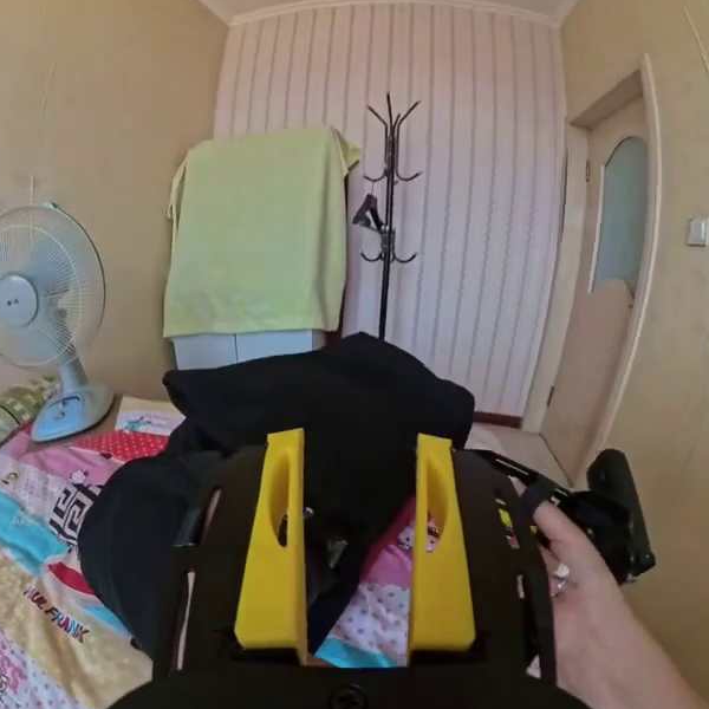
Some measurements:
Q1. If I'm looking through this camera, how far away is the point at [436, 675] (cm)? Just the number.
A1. 3.8

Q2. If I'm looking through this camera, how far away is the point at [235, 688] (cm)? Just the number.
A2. 3.5

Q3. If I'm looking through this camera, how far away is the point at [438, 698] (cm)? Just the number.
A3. 3.3

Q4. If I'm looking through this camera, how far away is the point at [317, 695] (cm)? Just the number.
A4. 3.5

